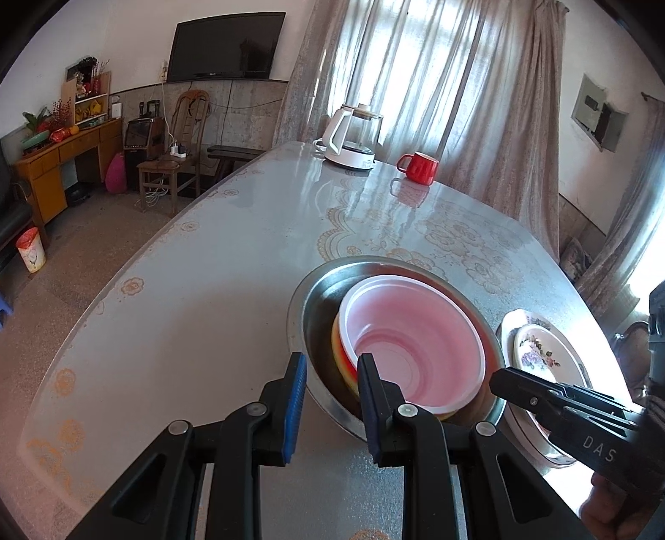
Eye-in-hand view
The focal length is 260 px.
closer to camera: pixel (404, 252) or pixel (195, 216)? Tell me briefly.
Closer: pixel (195, 216)
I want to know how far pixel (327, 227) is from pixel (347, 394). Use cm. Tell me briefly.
I get 26.3 cm.
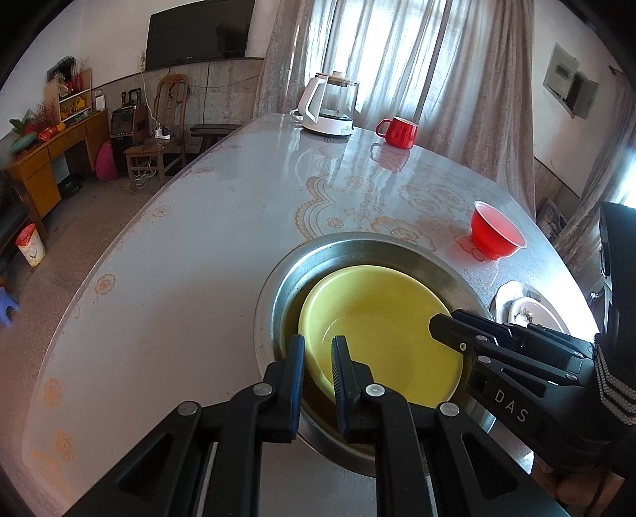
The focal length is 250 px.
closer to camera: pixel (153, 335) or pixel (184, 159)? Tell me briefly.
Closer: pixel (153, 335)
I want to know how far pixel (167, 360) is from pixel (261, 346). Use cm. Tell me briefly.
I get 8.9 cm.
